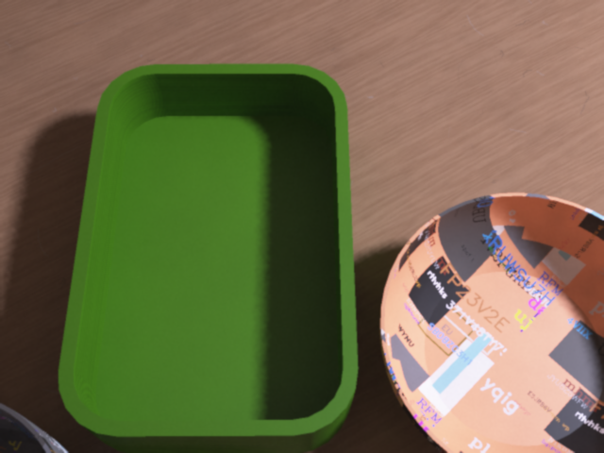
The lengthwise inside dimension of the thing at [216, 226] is 178 millimetres.
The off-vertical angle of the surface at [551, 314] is 90°.
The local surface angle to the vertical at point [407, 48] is 90°.
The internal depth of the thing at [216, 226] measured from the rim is 38 millimetres.
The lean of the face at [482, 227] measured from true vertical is 33°.
